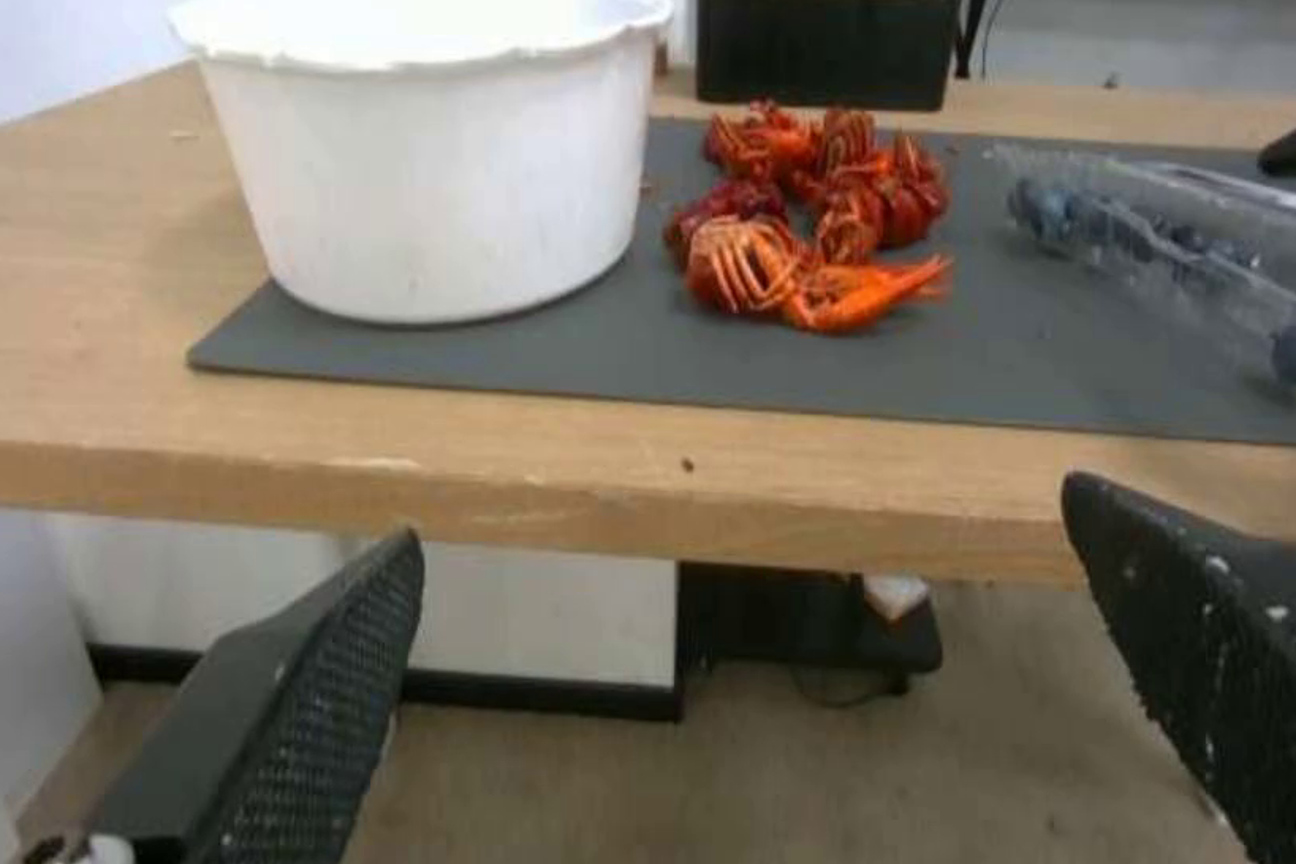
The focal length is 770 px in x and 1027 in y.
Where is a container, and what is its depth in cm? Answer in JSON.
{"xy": [434, 130], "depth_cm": 30.5}
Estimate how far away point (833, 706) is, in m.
1.258
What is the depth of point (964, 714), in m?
1.254
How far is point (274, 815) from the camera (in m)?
0.076
